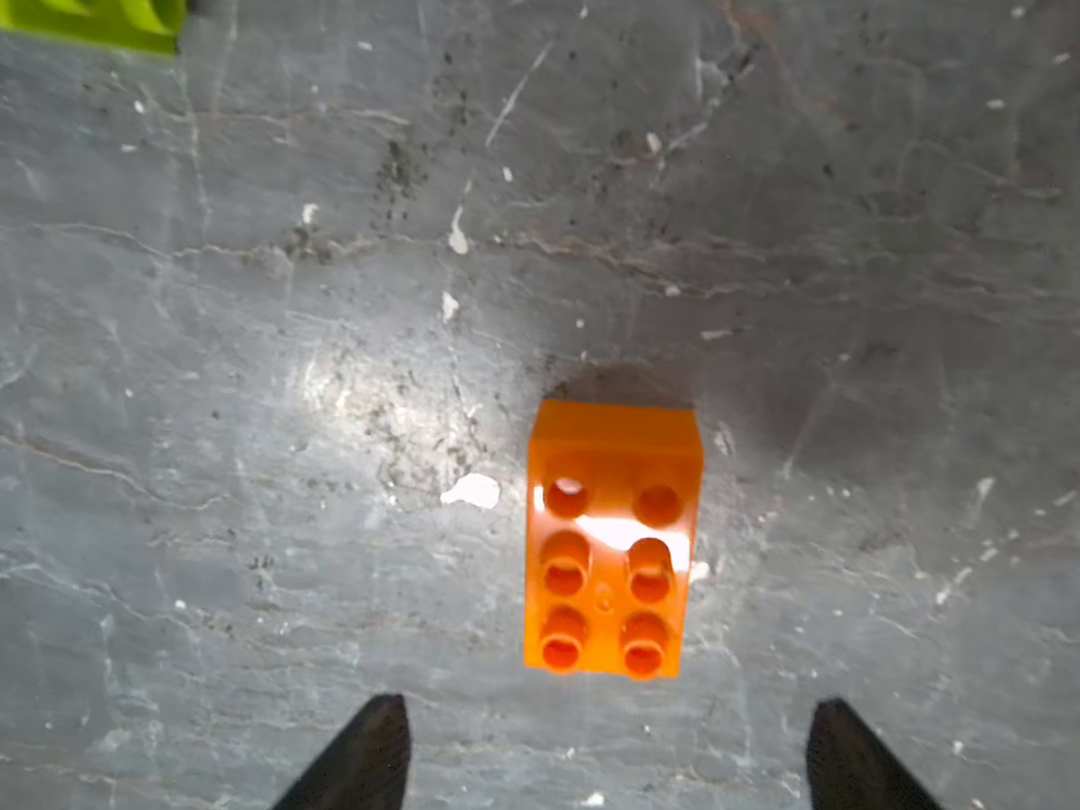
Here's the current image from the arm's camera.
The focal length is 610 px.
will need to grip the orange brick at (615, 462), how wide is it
Approximately 1.2 in.

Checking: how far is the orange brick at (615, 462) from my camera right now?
Somewhere near 4.2 in.

